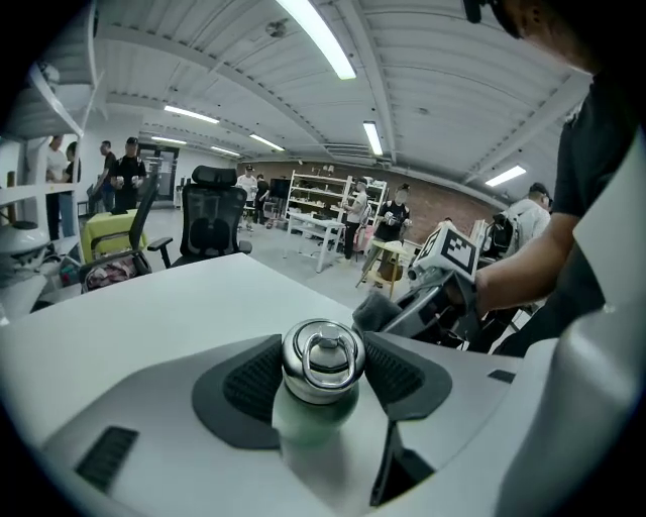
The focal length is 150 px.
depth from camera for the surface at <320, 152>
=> I'd say 4244 mm.
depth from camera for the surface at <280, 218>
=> I'd say 4907 mm.
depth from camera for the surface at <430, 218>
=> I'd say 3635 mm.
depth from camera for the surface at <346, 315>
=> I'd say 327 mm.
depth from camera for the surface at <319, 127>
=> I'd say 3003 mm.
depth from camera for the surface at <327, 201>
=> I'd say 4395 mm.
